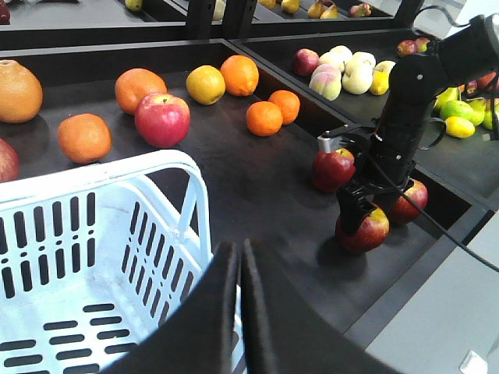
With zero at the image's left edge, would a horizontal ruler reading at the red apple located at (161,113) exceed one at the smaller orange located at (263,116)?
no

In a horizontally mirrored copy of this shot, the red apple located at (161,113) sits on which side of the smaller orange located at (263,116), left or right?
right

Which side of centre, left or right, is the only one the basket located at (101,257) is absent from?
right

